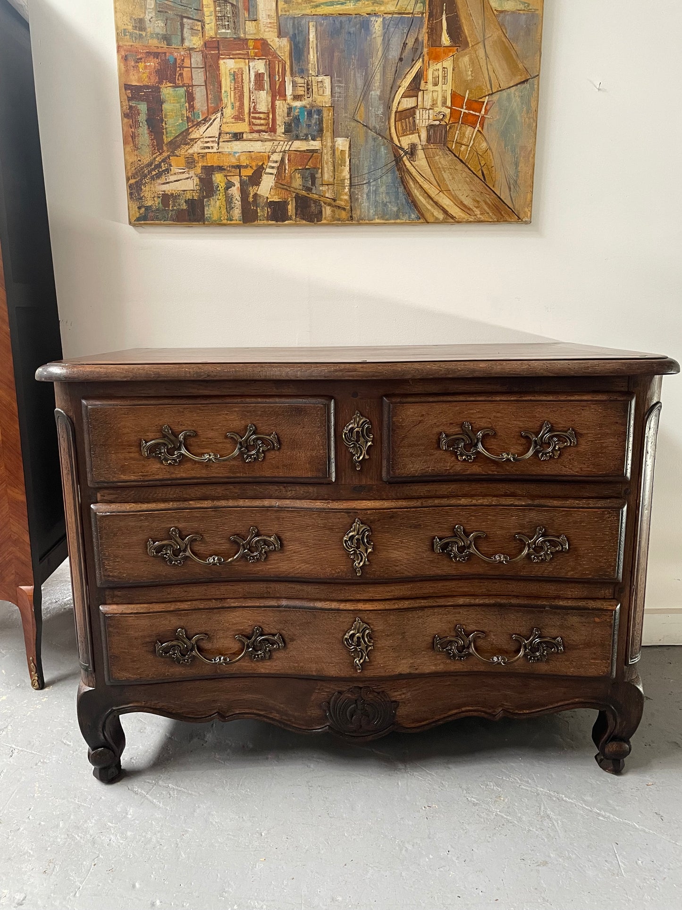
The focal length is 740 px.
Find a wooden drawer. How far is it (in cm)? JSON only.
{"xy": [354, 540], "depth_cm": 143.6}
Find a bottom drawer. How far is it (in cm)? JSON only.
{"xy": [355, 639], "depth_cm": 146.9}
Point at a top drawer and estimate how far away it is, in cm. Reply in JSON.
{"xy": [508, 436], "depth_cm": 141.4}
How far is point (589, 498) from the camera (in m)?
1.447
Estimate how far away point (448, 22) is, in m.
1.837
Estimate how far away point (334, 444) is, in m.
1.414
